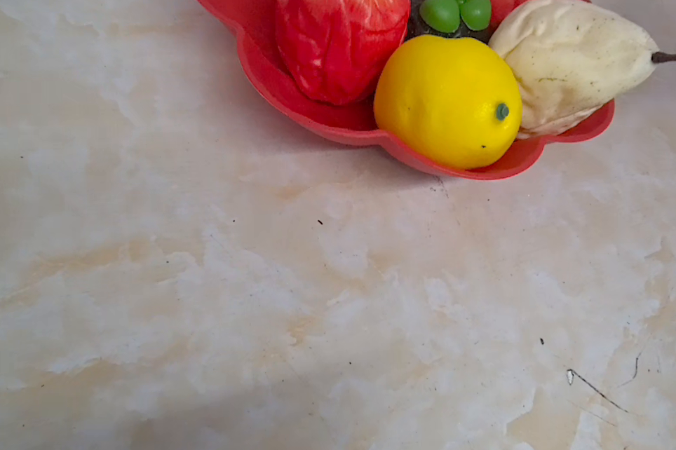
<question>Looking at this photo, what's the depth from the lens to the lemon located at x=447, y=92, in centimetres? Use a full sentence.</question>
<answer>The range from the camera to the lemon located at x=447, y=92 is 21.2 cm.</answer>
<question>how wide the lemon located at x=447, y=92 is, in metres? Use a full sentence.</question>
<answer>The real width of the lemon located at x=447, y=92 is roughly 0.070 m.</answer>
